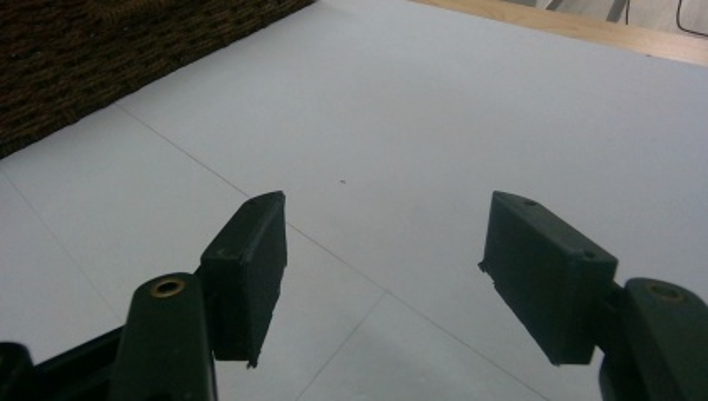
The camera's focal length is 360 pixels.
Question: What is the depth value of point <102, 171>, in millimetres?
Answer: Maybe 250 millimetres.

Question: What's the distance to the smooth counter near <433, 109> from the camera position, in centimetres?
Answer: The smooth counter near <433, 109> sits about 26.9 centimetres away.

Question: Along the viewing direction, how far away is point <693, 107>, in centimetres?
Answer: It's roughly 24.7 centimetres from the lens.

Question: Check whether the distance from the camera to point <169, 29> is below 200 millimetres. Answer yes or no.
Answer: No

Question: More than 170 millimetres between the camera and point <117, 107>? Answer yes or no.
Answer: Yes

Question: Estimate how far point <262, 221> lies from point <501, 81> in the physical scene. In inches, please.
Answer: Around 10.4 inches, point to point.

